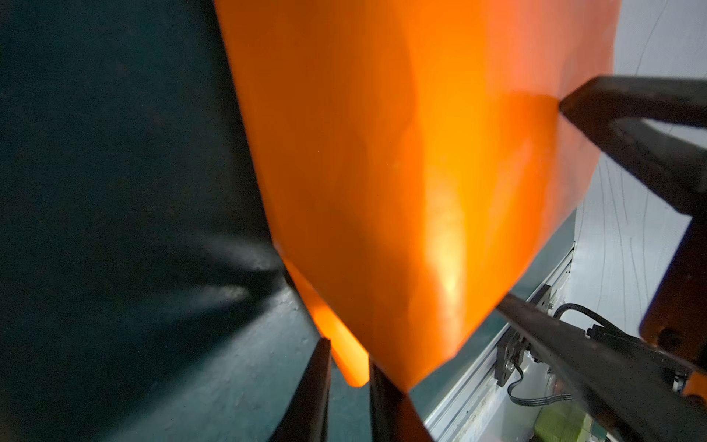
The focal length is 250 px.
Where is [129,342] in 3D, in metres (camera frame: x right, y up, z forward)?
(-0.069, -0.037, 0.076)

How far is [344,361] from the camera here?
11.9 centimetres

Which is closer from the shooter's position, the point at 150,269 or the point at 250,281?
the point at 150,269

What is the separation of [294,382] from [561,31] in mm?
157

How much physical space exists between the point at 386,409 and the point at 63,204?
96mm

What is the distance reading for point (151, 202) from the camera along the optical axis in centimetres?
7.4

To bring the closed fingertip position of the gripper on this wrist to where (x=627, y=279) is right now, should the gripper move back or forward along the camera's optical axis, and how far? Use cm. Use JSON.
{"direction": "forward", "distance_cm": 40.1}

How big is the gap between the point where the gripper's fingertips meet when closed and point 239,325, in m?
0.045

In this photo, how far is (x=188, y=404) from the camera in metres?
0.091

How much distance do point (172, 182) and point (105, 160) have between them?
0.051ft

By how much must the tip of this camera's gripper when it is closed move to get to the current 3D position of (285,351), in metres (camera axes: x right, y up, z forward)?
(-0.030, -0.008, 0.018)

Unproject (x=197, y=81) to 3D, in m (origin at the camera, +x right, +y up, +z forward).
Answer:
(-0.047, 0.038, 0.076)

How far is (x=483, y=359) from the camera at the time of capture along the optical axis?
0.966 ft

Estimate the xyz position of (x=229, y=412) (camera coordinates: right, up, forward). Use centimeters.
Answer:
(-5.0, -7.6, 10.1)

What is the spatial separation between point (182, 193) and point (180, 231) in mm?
12

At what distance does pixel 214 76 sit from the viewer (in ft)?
0.256

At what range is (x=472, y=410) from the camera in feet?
0.976

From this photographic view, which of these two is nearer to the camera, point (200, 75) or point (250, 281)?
point (200, 75)

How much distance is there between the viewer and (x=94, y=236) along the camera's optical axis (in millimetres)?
67

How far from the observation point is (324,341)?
0.297 ft

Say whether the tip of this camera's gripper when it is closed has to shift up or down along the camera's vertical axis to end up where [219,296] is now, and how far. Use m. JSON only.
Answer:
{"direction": "up", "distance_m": 0.023}

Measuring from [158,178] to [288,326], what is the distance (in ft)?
0.245

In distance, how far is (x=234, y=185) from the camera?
8.7cm

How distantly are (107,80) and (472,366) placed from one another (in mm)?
349

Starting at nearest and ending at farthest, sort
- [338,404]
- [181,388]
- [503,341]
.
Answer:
[181,388], [338,404], [503,341]

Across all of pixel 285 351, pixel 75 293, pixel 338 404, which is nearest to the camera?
pixel 75 293

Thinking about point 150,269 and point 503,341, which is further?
point 503,341
